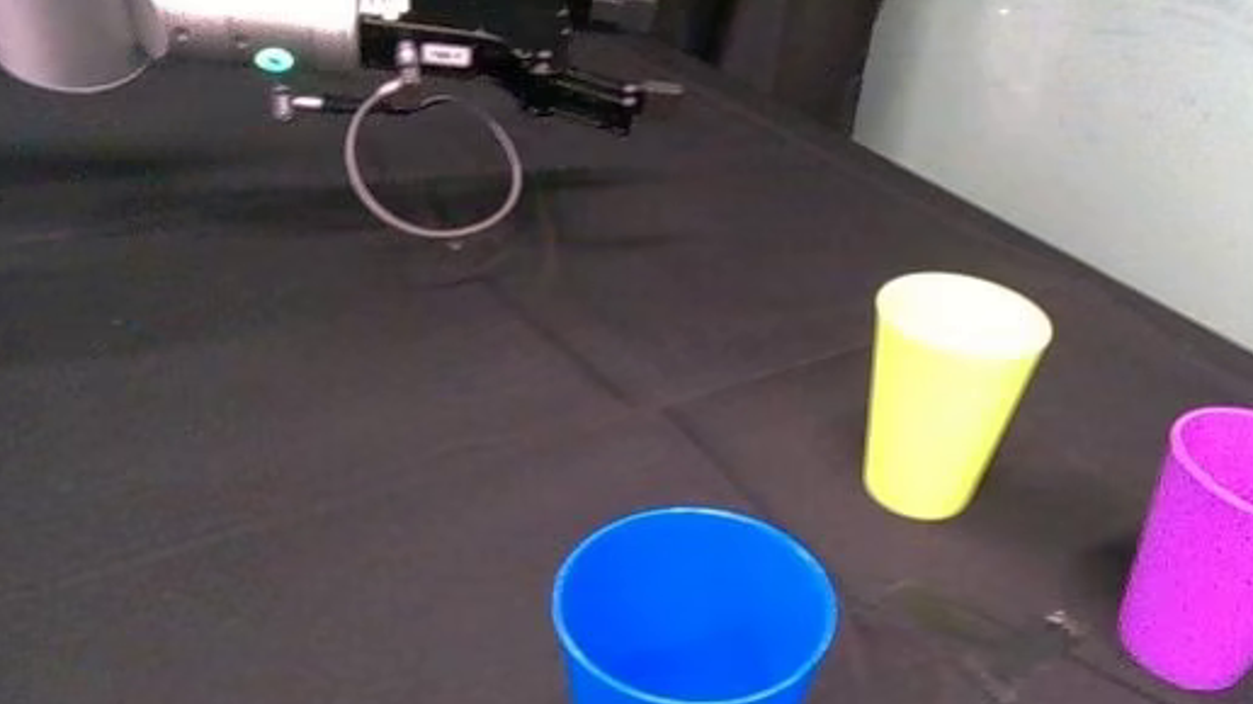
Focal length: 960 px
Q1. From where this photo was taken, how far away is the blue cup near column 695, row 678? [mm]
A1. 273 mm

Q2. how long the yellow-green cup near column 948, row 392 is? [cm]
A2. 9.6 cm

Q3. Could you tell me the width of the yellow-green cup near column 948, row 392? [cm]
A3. 5.6 cm

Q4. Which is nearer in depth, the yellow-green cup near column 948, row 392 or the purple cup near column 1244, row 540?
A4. the purple cup

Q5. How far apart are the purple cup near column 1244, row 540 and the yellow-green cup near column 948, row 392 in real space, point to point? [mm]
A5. 106 mm

